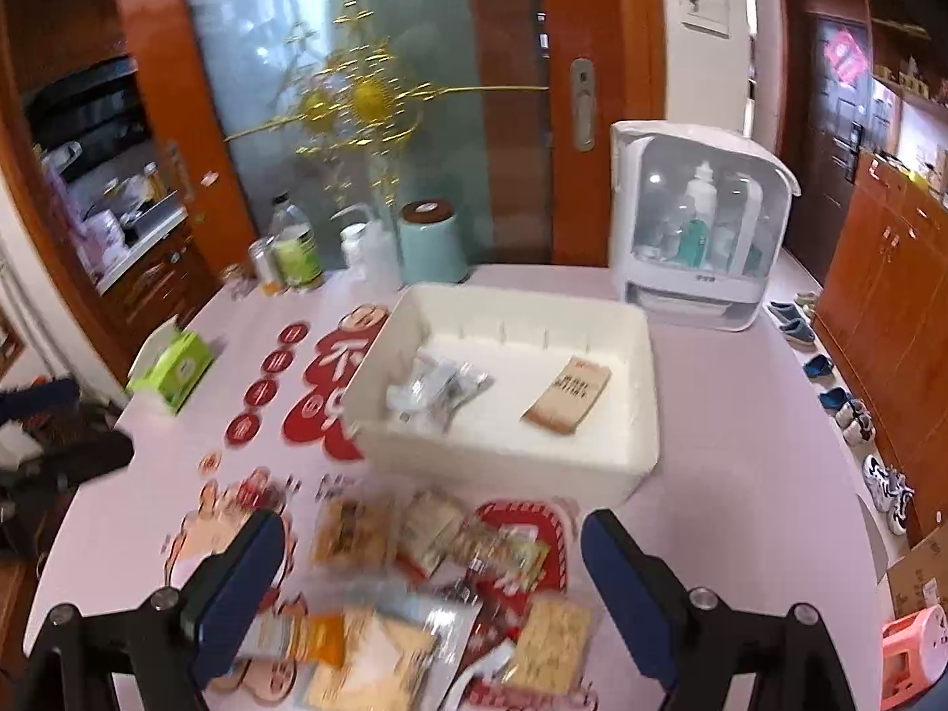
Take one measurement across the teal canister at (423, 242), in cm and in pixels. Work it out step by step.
True span ≈ 9.7 cm
Endpoints: (400, 245), (460, 239)
Span in pixels = sqrt((460 - 400)^2 + (245 - 239)^2) = 60 px
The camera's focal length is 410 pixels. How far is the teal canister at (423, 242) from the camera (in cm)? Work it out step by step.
Depth = focal length * true span / span in pixels = 410 * 9.7 / 60 = 66.3 cm
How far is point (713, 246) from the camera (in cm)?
44.6
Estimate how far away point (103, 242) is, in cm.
106.0
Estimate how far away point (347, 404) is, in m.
0.417
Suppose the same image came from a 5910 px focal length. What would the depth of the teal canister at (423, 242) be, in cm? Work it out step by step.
Depth = focal length * true span / span in pixels = 5910 * 9.7 / 60 = 955.4 cm
